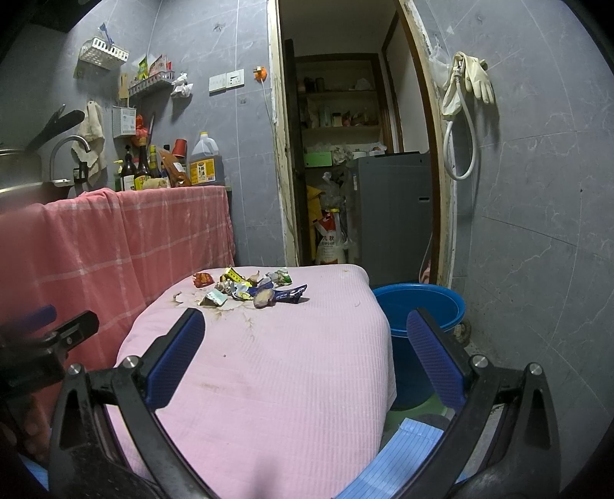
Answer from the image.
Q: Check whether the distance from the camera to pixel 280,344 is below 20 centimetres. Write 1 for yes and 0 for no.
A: 0
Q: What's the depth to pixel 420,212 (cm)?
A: about 126.8 centimetres
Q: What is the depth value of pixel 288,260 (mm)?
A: about 1020 millimetres
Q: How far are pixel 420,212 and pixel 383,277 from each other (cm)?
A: about 45.1 centimetres
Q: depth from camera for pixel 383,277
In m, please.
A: about 1.377 metres
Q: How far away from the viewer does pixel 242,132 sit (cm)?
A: about 89.9 centimetres
